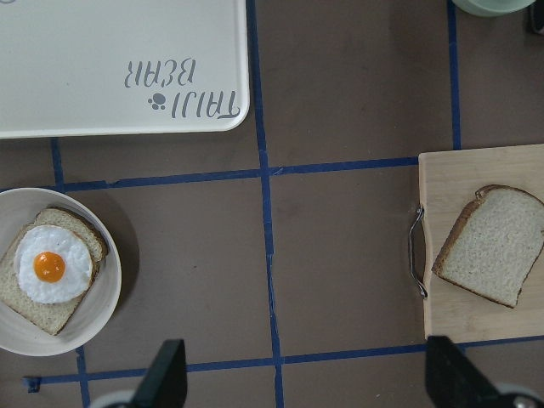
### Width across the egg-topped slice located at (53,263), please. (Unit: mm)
89 mm

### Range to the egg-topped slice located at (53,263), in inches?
17.7 in

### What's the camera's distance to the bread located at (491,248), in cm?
46.6 cm

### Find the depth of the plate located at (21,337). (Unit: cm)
47.0 cm

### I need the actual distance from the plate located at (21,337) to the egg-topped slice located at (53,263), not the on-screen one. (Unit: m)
0.107 m

